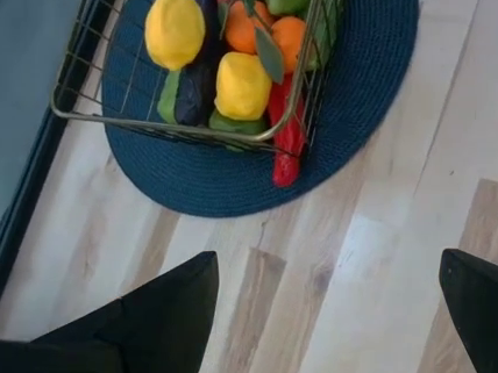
Q1. Compute the distance from the fingertips to the produce located at column 289, row 26.
1: 26cm
2: 37cm
3: 18cm
4: 12cm
A1. 1

Q2. Which way is the yellow lemon located at column 176, row 22 from the fingertips, left or right, and how far?
1: 11cm right
2: 11cm left
A2. 2

Q3. Tell me the distance from the viewpoint to the red pepper located at column 289, row 138.
1: 16cm
2: 64cm
3: 8cm
4: 32cm
A3. 4

Q4. Test item: indicate whether the red pepper located at column 289, row 138 is located left or right of the gripper.
1: right
2: left
A4. 2

Q5. What's the end-effector-frame vertical offset between the gripper's line and the yellow lemon located at column 176, row 22?
1: 9cm down
2: 9cm up
A5. 2

Q6. Tell me whether the jaws would still fall short of the yellow lemon located at column 176, row 22 once pushed 40cm along their axis.
1: Yes
2: No
A6. 2

